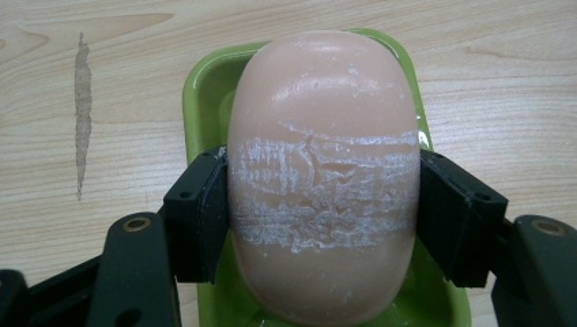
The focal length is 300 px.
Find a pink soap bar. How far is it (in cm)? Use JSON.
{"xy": [324, 177], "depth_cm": 7.3}
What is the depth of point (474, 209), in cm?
6.5
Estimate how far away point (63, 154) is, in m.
0.153
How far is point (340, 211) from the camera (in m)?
0.074
